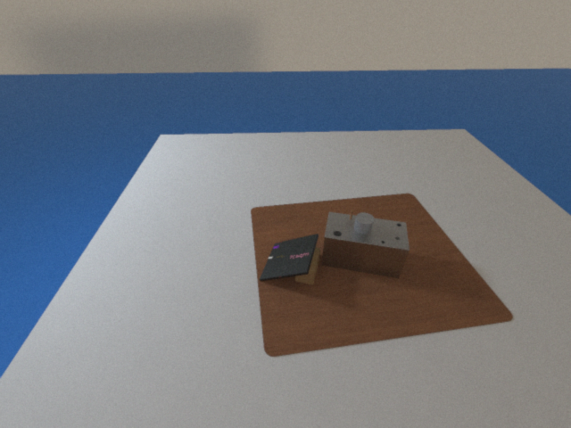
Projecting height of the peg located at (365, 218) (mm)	23
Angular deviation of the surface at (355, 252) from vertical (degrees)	0
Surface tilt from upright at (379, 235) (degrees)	90
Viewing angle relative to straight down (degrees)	51
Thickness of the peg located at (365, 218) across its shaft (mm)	30
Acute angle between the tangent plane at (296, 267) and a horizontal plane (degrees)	29
